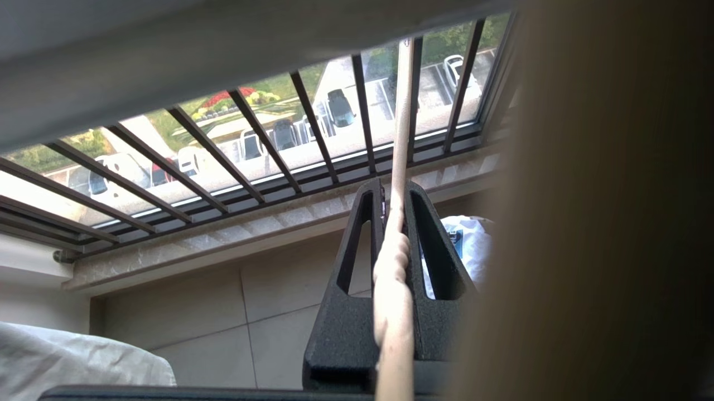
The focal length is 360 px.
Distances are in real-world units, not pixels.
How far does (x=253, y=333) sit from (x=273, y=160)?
2.233 ft

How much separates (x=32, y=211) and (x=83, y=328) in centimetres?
49.5

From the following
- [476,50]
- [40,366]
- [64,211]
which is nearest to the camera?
[40,366]

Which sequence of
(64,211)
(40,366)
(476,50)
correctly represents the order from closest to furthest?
(40,366) < (476,50) < (64,211)

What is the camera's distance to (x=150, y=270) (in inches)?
48.78

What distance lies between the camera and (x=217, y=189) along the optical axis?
1.190 metres

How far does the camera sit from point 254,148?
1.019 m

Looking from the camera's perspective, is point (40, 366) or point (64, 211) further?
point (64, 211)

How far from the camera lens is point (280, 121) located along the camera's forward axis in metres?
0.934

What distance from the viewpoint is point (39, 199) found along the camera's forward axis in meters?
1.028

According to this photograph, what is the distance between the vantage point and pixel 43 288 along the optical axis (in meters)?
1.166

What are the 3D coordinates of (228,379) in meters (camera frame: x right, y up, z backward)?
(-0.462, -0.624, -1.285)

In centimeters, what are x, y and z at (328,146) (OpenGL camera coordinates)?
(-8.5, 17.7, -107.9)

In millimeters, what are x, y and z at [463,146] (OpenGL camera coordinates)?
(362, 202, -1229)

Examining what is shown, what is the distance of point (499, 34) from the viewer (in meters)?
0.826

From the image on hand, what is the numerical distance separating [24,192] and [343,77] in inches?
36.92

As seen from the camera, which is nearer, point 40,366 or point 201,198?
point 40,366

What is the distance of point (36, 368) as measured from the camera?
1.931 feet

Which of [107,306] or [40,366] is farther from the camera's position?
[107,306]

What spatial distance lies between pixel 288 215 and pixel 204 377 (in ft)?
2.171

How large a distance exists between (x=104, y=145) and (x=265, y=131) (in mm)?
386

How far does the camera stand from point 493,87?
3.270ft

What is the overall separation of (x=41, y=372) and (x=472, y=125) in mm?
1202
